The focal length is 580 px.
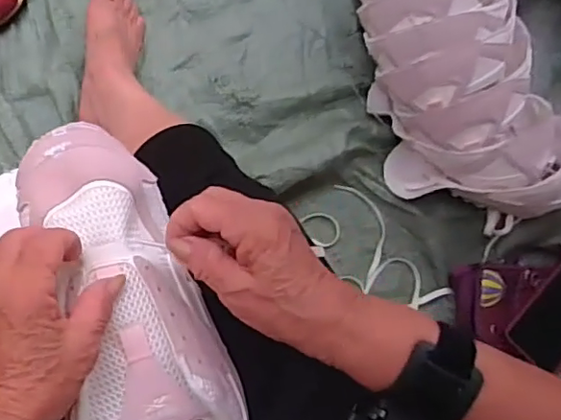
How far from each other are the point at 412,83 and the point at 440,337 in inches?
18.16

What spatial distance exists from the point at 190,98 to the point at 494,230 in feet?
1.410

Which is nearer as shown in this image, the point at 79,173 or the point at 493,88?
the point at 79,173

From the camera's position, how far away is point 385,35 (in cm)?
72.6

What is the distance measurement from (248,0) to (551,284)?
1.791 feet

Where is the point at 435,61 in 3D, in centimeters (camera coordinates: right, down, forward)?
(16.9, -16.6, 69.7)

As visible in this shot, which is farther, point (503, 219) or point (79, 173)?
point (503, 219)

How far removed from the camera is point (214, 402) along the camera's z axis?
1.111 ft

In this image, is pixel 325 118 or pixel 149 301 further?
pixel 325 118

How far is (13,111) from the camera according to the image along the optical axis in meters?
0.690

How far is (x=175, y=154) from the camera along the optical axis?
520 millimetres

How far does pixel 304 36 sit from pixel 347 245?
29.1 centimetres

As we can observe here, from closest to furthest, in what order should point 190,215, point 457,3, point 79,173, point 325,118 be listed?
point 190,215, point 79,173, point 457,3, point 325,118

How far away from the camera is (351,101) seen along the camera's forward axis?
0.805 meters

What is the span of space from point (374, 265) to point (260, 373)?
433mm

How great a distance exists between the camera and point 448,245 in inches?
33.04

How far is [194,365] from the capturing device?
1.111 ft

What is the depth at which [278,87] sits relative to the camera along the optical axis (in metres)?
0.774

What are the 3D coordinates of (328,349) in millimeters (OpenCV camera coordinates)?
(24, 76, 316)

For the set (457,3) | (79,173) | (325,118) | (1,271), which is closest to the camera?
(1,271)

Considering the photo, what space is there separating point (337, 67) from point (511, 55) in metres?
0.205

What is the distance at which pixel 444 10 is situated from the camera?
2.280 ft

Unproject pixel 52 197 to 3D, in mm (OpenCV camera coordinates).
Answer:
(-150, -9, 358)
